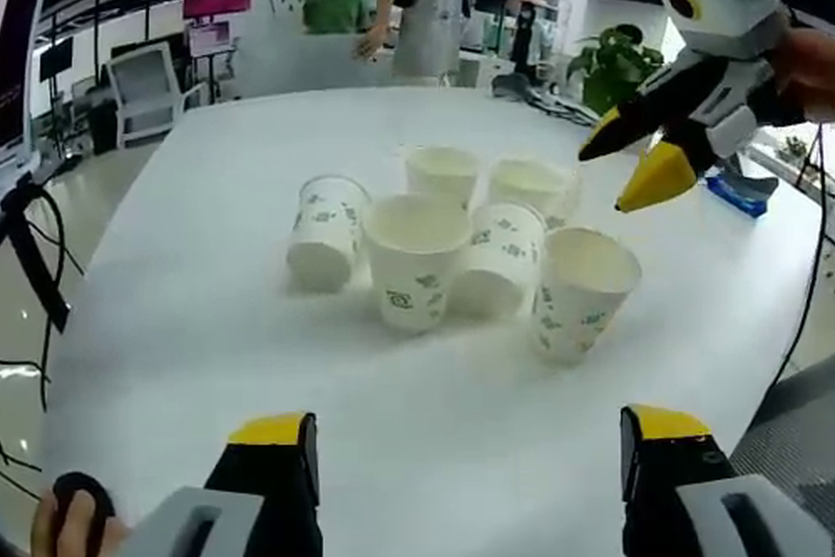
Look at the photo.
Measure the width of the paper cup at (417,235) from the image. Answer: 5.7 centimeters
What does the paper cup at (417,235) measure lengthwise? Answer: 10.0 centimeters
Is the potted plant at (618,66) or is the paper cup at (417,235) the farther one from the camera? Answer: the potted plant
